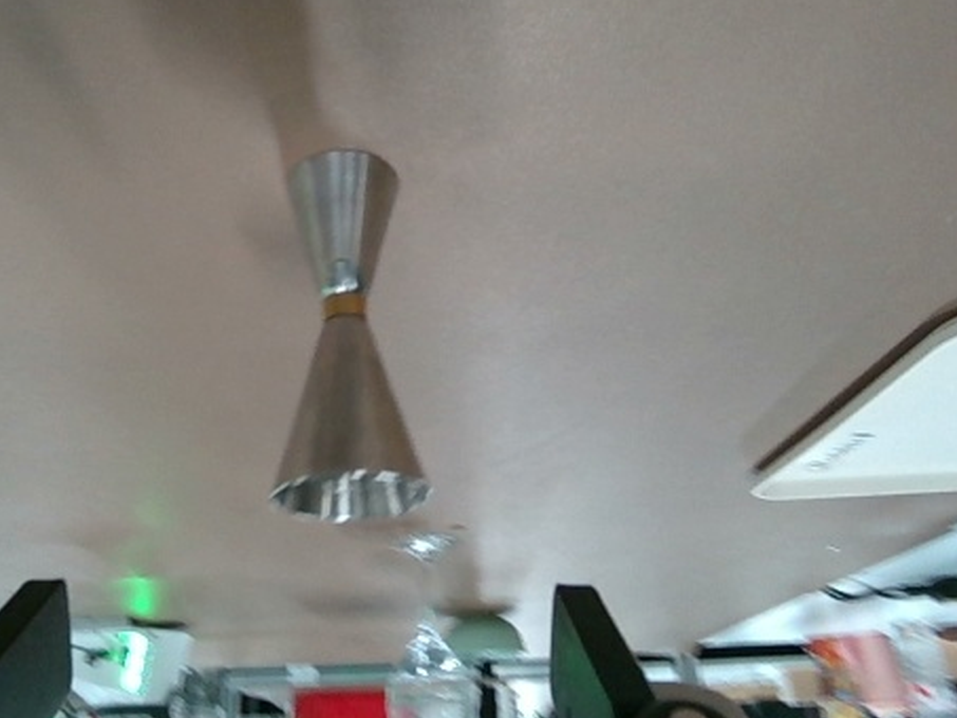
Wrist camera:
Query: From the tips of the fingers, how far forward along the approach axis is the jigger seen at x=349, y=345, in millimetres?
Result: Approximately 94 millimetres.
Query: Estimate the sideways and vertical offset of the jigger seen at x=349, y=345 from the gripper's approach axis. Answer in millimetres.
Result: 6 millimetres right, then 47 millimetres up.
